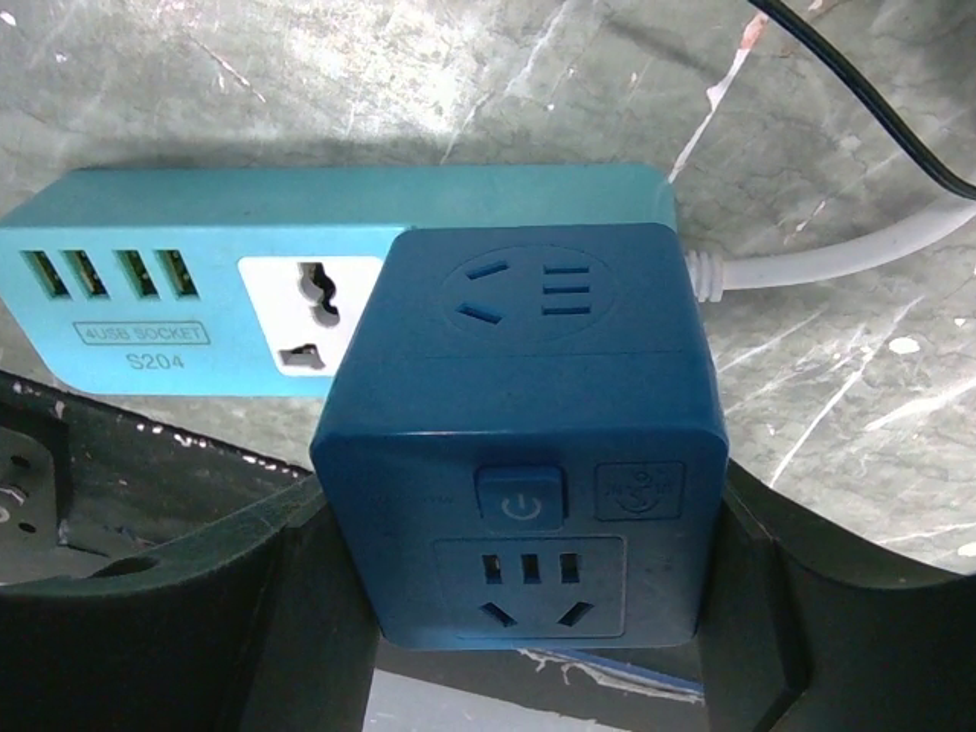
**Question:** Moving your eyes downward from the top of the picture, which do you hit first: the dark blue cube plug adapter or the light blue power strip?
**Answer:** The light blue power strip.

**Question:** If you scatter-plot the objects' pixel coordinates on matplotlib's default y-up axes without inverting them, which of the dark blue cube plug adapter or the light blue power strip is plotted higher?
**Answer:** The dark blue cube plug adapter.

**Question:** If the photo were flipped horizontally, which side would the light blue power strip be on, right or left?
**Answer:** Right.

**Question:** Which half of the photo would you search to find the light blue power strip, right or left?
**Answer:** Left.

**Question:** Does reaching the dark blue cube plug adapter with the camera take a longer move than reaching the light blue power strip?
**Answer:** No.

